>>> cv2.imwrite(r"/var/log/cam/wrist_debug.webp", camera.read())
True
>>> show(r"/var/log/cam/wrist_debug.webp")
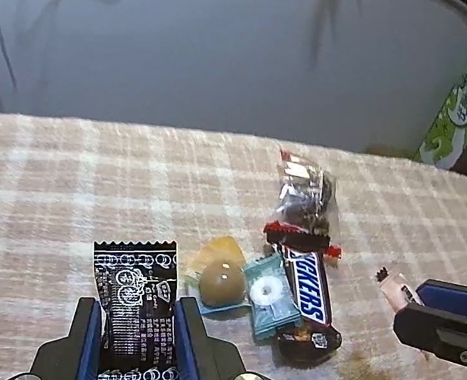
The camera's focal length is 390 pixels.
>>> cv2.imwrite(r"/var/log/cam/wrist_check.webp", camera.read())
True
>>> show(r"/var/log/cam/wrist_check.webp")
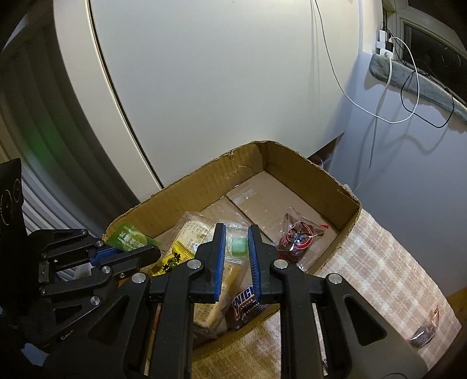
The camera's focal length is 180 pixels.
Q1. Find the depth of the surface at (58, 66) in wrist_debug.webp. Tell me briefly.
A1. 0.639 m from the camera.

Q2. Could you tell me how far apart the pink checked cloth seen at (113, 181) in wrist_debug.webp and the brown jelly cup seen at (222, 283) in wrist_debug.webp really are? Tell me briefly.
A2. Best guess: 0.102 m.

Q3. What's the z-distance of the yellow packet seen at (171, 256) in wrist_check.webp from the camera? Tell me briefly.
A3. Maybe 0.153 m.

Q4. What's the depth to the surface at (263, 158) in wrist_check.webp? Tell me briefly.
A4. 0.271 m.

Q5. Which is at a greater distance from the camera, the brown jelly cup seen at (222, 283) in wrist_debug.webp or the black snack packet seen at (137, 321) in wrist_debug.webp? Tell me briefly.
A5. the brown jelly cup

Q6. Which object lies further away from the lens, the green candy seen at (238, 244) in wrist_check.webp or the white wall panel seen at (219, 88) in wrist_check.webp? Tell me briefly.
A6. That would be the white wall panel.

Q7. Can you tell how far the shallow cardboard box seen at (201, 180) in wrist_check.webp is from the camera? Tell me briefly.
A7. Maybe 0.230 m.

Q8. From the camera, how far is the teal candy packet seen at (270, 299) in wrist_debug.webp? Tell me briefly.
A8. The camera is 0.203 m from the teal candy packet seen at (270, 299) in wrist_debug.webp.

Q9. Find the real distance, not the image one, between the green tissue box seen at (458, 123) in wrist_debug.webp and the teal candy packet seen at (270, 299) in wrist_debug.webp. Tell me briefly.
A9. Somewhere around 0.893 m.

